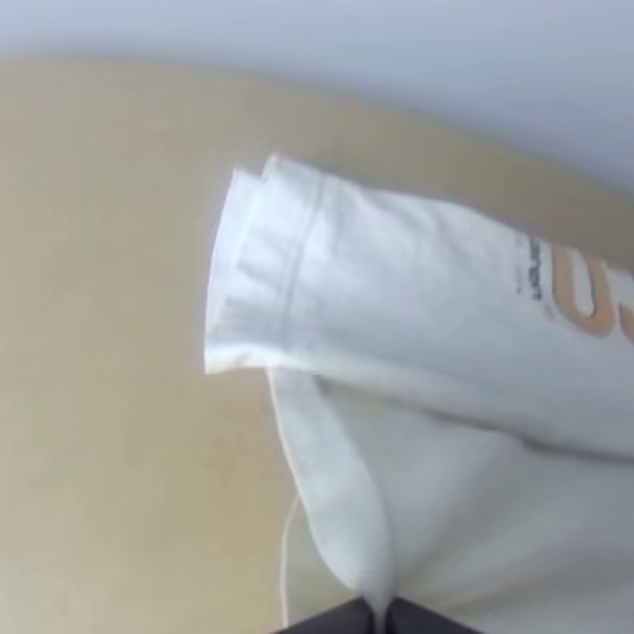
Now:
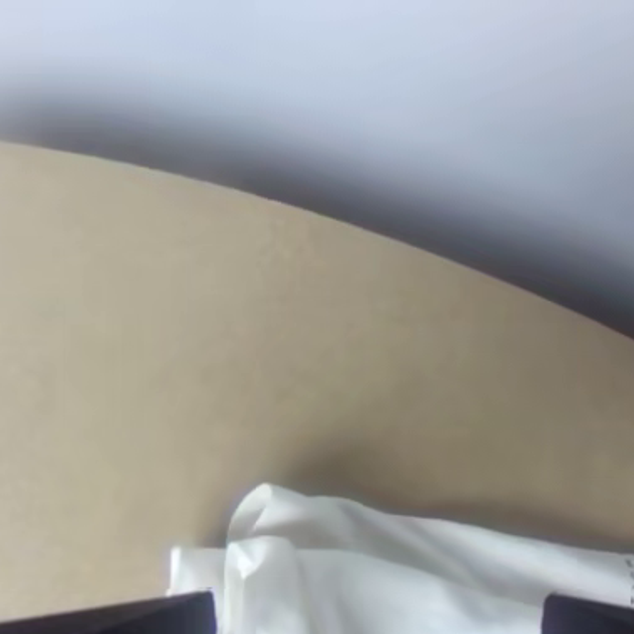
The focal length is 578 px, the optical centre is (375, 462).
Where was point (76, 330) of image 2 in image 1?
[142, 128]
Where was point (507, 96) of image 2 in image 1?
[381, 20]
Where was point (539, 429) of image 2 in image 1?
[424, 173]
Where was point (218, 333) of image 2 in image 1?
[225, 128]
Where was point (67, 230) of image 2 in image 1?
[127, 91]
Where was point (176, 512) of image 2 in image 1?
[211, 194]
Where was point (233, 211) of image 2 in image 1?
[223, 82]
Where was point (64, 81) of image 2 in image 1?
[80, 49]
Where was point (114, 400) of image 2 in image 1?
[170, 153]
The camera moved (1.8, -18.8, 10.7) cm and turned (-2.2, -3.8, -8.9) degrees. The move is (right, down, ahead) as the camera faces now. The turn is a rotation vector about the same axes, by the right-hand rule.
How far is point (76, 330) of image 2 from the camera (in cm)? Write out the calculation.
In image 1: (142, 128)
Lens distortion: too large to triangulate
Depth ≈ 18.4 cm
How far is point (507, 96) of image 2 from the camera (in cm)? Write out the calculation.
In image 1: (381, 20)
Lens distortion: too large to triangulate
Depth ≈ 27.0 cm
